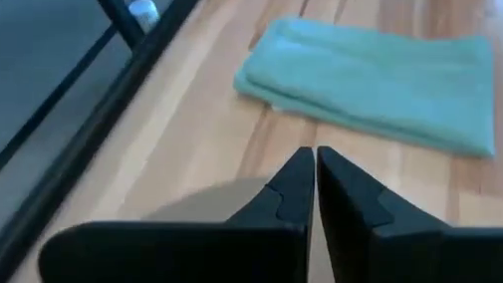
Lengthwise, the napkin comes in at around 24.9 cm.
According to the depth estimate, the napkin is 31.5 cm from the camera.
